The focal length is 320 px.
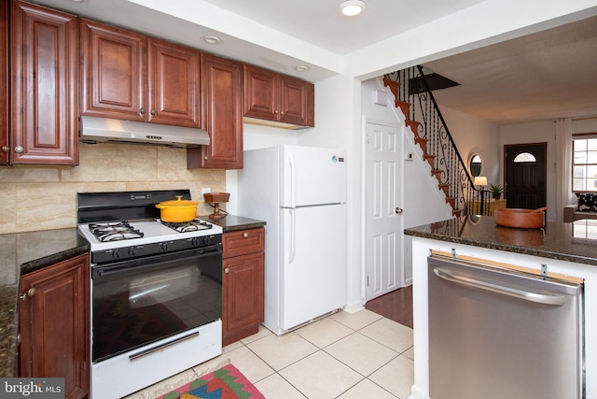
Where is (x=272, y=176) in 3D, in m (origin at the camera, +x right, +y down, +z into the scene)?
(-0.22, -0.20, 2.67)

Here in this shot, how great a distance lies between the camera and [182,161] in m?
2.85

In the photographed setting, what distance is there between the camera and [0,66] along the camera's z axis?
5.79 ft

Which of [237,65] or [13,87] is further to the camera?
[237,65]

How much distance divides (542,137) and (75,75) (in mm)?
9291

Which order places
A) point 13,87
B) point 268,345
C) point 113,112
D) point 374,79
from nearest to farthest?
point 13,87 < point 113,112 < point 268,345 < point 374,79

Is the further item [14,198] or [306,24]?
[306,24]

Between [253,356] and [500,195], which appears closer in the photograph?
[253,356]

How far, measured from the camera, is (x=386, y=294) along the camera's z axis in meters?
3.57

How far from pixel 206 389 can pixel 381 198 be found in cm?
237

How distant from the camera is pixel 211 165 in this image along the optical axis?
2637 millimetres

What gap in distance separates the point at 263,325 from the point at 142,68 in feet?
7.49

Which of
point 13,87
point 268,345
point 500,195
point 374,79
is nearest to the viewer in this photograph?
point 13,87

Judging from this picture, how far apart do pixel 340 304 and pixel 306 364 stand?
2.95ft

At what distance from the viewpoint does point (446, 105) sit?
6.12 m

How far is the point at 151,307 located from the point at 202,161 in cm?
117

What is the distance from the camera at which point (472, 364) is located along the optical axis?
62.3 inches

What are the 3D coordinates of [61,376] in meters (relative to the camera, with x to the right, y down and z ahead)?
(-1.22, 0.90, 1.63)

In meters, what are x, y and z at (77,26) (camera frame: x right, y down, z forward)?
(-1.39, -1.09, 2.00)

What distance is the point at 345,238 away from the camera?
3.09 metres

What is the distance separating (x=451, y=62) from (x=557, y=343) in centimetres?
342

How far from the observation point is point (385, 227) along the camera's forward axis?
3.48m

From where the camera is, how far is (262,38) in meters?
2.48
